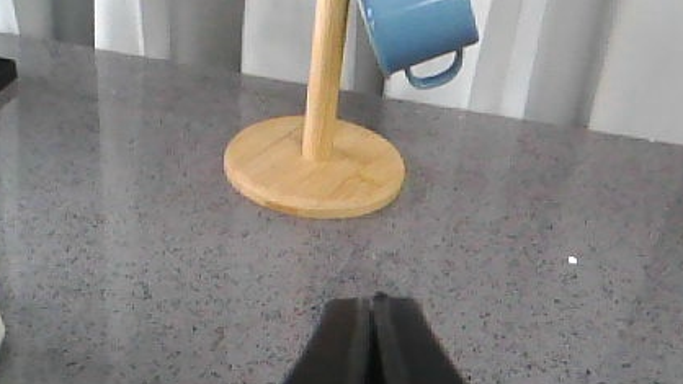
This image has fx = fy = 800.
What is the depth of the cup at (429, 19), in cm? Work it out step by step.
True size ≈ 6.7 cm
Endpoints: (370, 37), (471, 8)
Apparent size = √((471 - 370)² + (37 - 8)²) = 105 px
Distance from the camera = focal length × true size / apparent size = 800 × 6.7 / 105 = 51.0 cm
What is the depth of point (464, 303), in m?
0.473
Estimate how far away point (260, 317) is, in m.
0.439
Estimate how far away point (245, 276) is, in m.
0.468
